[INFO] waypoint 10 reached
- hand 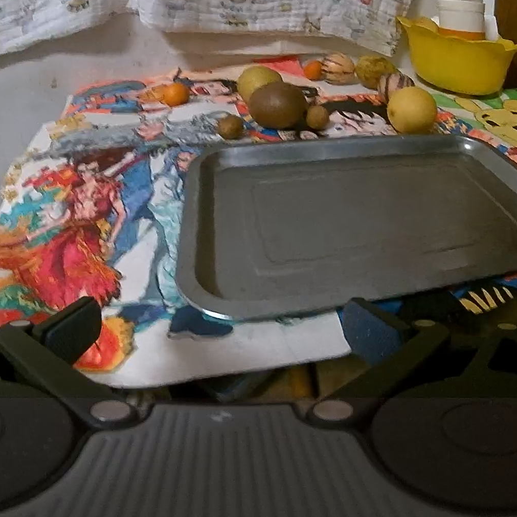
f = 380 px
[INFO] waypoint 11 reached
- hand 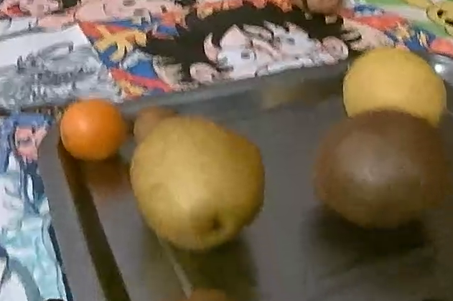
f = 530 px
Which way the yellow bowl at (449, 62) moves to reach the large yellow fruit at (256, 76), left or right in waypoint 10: left.
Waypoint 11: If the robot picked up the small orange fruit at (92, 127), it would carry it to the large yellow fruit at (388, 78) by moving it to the right in the frame.
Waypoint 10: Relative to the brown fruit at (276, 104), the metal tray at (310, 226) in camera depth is closer.
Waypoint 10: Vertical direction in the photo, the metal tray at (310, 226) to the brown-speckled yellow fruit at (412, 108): up.
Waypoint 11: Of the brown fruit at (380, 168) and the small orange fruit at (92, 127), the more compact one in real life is the small orange fruit.
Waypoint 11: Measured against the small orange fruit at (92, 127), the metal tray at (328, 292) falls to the right in the image.
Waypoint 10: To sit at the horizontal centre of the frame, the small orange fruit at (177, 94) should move right.
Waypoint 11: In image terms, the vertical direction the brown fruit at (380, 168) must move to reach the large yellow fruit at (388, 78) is up.
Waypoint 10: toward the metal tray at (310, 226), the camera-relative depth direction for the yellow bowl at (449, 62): closer
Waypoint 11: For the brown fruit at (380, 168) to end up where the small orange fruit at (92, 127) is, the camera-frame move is 13.6 cm to the left, 2.2 cm up and 4.1 cm forward.
